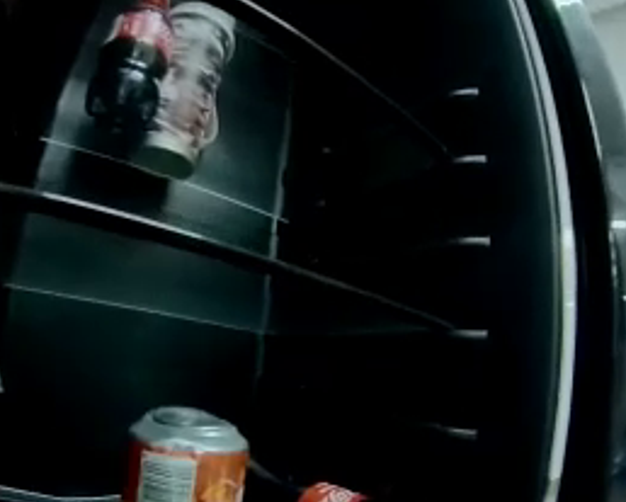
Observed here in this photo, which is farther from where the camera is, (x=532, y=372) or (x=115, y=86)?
(x=115, y=86)

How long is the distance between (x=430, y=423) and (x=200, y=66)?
1.269ft

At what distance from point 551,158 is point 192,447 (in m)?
0.300

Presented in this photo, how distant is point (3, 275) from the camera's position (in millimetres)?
252

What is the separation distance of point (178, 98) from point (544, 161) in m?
0.306

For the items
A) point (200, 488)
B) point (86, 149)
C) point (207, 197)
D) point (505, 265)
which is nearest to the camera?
point (200, 488)

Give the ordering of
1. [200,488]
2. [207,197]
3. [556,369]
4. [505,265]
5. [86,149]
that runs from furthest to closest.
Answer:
[207,197], [86,149], [505,265], [556,369], [200,488]

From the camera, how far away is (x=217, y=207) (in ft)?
1.370

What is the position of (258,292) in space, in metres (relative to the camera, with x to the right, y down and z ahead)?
(-0.063, 0.047, 0.425)

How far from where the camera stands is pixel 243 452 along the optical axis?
15.7 cm

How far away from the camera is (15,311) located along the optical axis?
0.252 m

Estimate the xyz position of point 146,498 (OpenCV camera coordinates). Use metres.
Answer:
(-0.072, 0.105, 0.123)

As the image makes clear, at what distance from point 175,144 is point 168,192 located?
0.224ft

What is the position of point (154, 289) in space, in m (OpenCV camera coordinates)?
(-0.157, 0.033, 0.343)

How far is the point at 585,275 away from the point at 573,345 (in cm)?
4.8

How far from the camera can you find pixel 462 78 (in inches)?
13.01

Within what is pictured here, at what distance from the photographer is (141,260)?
0.343 meters

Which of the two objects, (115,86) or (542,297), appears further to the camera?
(115,86)

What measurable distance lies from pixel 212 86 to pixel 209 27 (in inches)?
2.59

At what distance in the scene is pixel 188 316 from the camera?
0.360 metres

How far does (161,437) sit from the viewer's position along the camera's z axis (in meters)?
0.137

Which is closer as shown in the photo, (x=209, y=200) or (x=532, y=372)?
(x=532, y=372)

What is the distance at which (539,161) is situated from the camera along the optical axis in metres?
0.259
